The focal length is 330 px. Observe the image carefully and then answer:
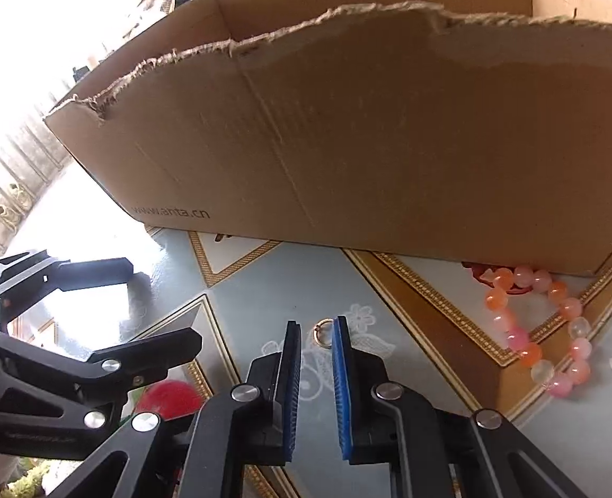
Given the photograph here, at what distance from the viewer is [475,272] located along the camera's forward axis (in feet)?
0.43

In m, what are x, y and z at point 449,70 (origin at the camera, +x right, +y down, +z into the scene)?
(0.035, -0.044, 0.066)

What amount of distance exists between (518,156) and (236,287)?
0.14 meters

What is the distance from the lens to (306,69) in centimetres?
8.0

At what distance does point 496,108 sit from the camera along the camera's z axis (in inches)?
2.72

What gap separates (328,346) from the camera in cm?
13.6

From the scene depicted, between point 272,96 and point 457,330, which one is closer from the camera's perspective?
point 272,96

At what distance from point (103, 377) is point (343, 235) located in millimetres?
118

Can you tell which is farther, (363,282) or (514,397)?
(363,282)

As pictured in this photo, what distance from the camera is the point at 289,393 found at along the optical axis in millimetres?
84

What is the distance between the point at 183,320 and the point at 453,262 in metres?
0.14

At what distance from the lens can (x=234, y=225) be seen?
17.6 cm

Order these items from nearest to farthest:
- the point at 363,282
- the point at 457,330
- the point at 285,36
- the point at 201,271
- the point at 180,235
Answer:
the point at 285,36
the point at 457,330
the point at 363,282
the point at 201,271
the point at 180,235

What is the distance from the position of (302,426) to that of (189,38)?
0.31 metres

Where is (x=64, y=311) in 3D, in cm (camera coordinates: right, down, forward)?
(-19.7, 5.0, 20.8)

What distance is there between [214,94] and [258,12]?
0.790 ft

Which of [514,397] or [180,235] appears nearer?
[514,397]

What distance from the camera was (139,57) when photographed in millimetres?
197

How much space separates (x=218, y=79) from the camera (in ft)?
0.30

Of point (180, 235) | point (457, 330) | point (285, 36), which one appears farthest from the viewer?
point (180, 235)

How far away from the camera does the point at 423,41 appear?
62 mm

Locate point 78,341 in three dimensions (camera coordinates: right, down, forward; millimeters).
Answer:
(-164, 65, 185)

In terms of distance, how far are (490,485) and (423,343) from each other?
8.0 centimetres
